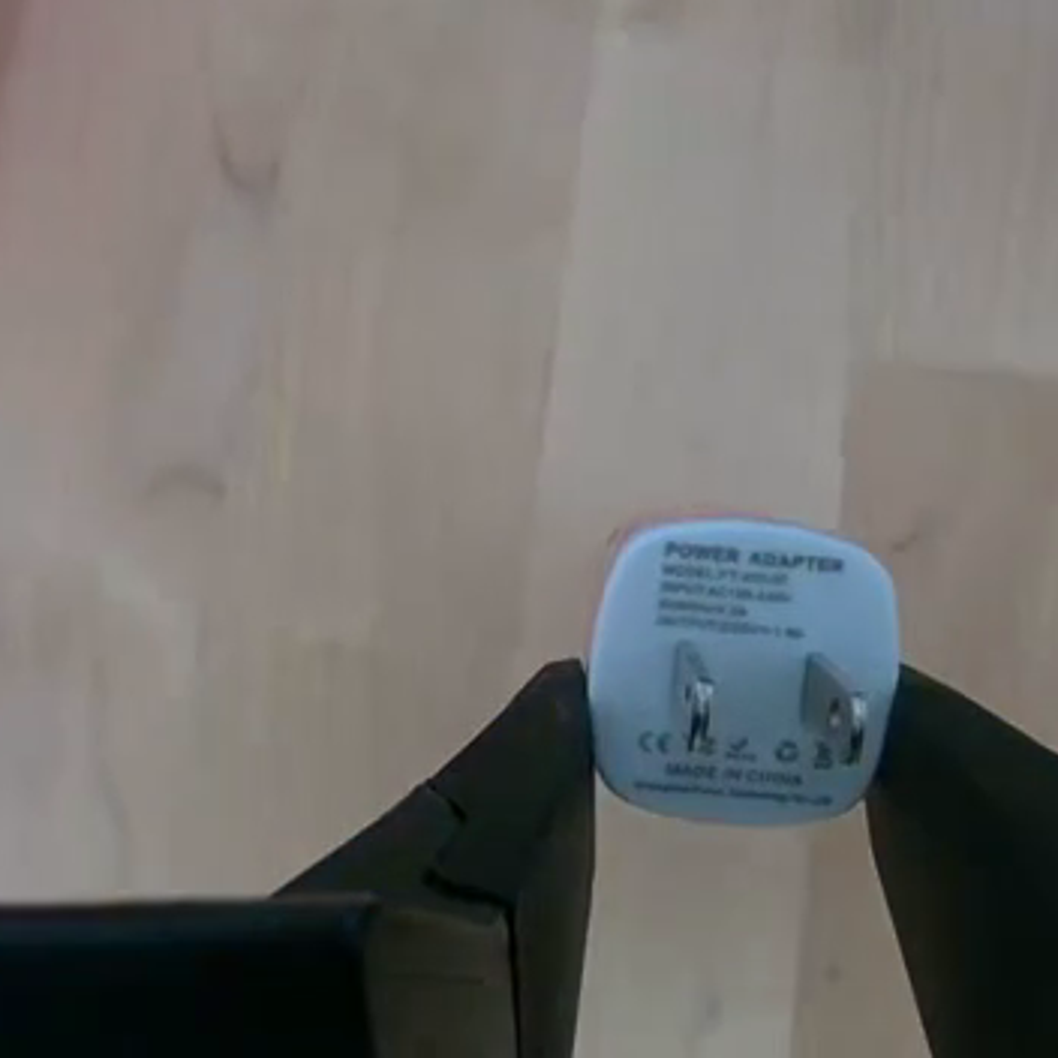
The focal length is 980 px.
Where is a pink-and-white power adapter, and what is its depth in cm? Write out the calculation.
Location: (743, 668)
Edge pixels: (589, 653), (893, 691)
Size in the image = sqrt((893 - 589)^2 + (691 - 653)^2) = 306 px
True size ≈ 3.0 cm
Depth = focal length * true size / size in the image = 980 * 3.0 / 306 = 9.6 cm
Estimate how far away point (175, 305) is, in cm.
15.1
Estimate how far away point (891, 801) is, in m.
0.093
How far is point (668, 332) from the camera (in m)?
0.151
